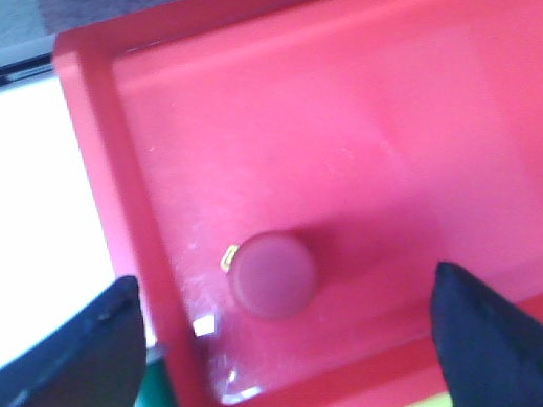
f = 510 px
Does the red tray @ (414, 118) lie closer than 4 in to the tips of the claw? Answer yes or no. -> No.
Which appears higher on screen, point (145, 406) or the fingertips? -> The fingertips.
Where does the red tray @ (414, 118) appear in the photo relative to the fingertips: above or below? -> Above.
